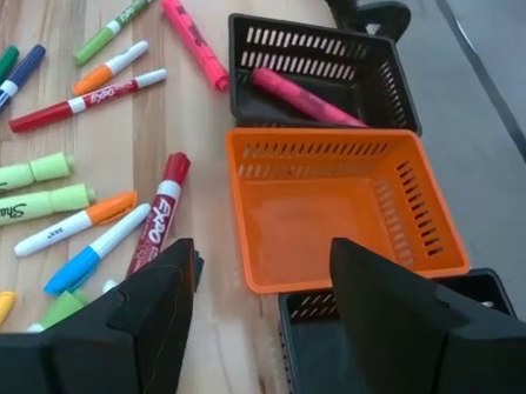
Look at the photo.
1. how do i move the hand so it points straight at the pink marker @ (x=307, y=94), left/right and up/down
Options: 6.3 centimetres to the right, 1.1 centimetres up | 6.3 centimetres to the left, 1.1 centimetres up
6.3 centimetres to the right, 1.1 centimetres up
2. Along the direction of approach, how far does the pink marker @ (x=307, y=94) lie ahead of the tips?
Options: 13.6 centimetres | 7.2 centimetres | 3.8 centimetres | 25.7 centimetres
25.7 centimetres
